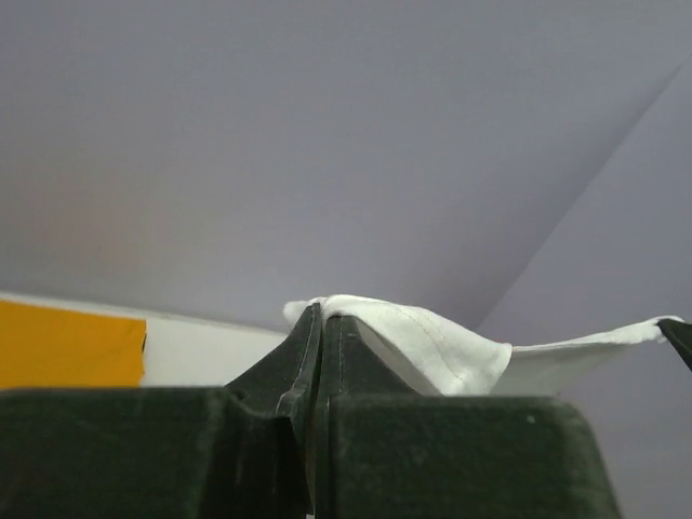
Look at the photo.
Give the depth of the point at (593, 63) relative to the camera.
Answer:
Somewhere near 0.82 m.
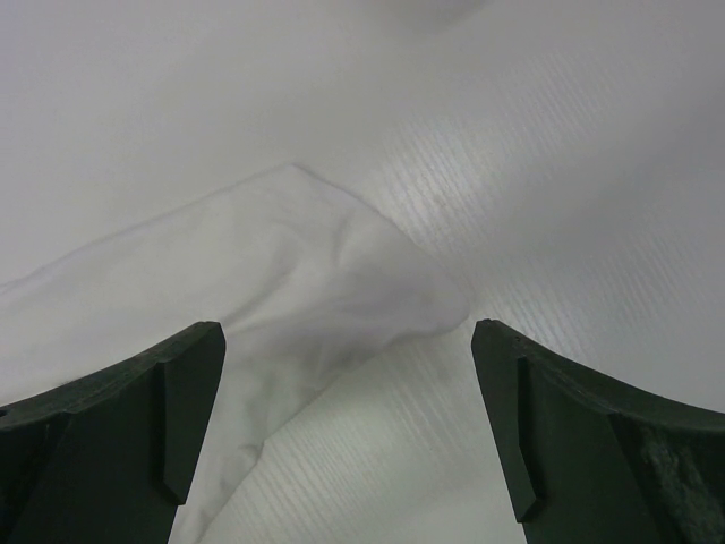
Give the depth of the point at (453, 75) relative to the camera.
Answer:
Somewhere near 0.21 m.
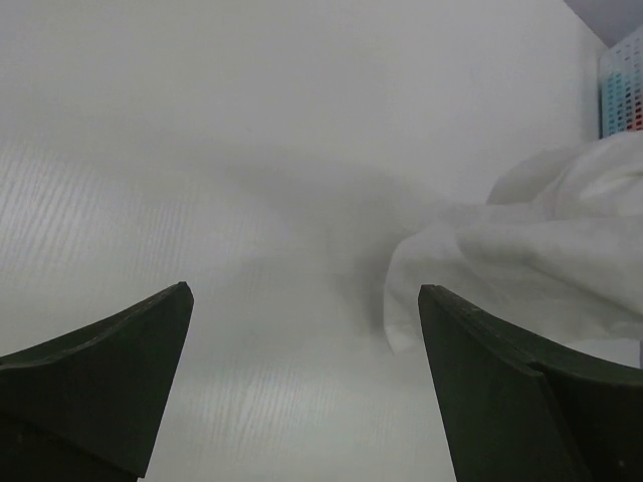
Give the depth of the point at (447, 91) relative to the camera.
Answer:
Somewhere near 0.44 m.
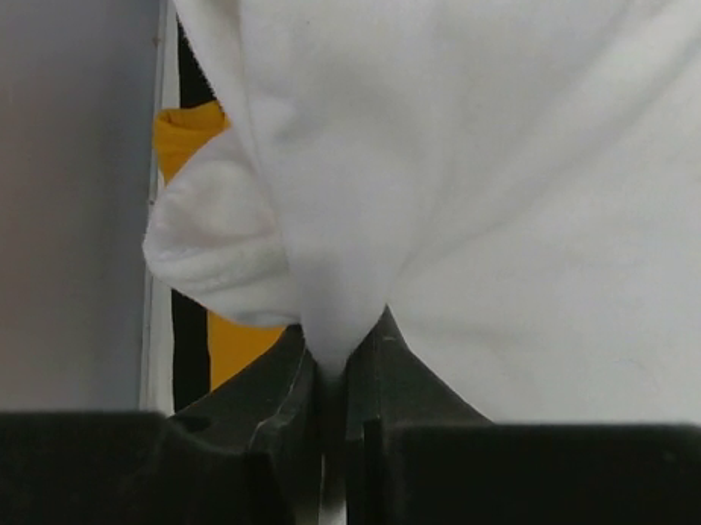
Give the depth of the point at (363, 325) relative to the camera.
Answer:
Somewhere near 0.12 m.
